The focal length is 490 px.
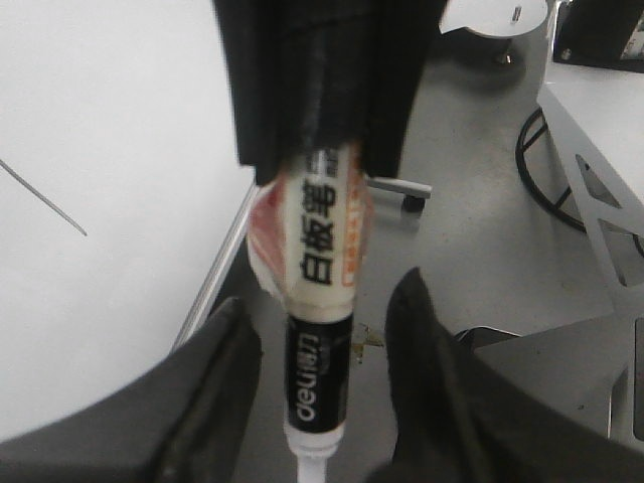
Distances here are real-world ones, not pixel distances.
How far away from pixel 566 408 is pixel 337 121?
582mm

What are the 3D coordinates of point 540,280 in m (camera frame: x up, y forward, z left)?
(-0.143, 1.162, -0.510)

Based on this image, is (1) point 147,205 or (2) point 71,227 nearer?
(2) point 71,227

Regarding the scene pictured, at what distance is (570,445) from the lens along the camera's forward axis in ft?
0.226

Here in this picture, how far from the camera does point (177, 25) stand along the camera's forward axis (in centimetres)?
41.3

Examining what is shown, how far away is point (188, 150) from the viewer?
41.7cm

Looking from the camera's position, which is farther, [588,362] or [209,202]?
[588,362]

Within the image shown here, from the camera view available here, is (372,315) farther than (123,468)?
Yes

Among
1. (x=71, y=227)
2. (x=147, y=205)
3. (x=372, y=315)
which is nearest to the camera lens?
(x=71, y=227)

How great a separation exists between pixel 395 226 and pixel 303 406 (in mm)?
1185

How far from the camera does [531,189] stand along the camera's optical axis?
1.290 m

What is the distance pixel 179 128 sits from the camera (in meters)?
0.411

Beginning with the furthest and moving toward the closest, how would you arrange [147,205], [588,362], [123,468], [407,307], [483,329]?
1. [483,329]
2. [588,362]
3. [147,205]
4. [407,307]
5. [123,468]

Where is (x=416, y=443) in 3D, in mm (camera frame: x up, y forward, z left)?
(-43, 95, -18)

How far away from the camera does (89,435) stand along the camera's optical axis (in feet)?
0.227

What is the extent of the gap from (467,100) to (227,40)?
1523 mm

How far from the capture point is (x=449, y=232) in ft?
4.100

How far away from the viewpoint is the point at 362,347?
110.9 centimetres

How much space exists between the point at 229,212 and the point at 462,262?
87.3 cm

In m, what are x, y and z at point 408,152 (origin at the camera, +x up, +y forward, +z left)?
(0.190, 1.403, -0.242)

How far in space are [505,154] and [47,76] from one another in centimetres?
124.4

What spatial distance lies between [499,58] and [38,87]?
149.3 centimetres

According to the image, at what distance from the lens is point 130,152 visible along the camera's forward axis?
1.238 ft
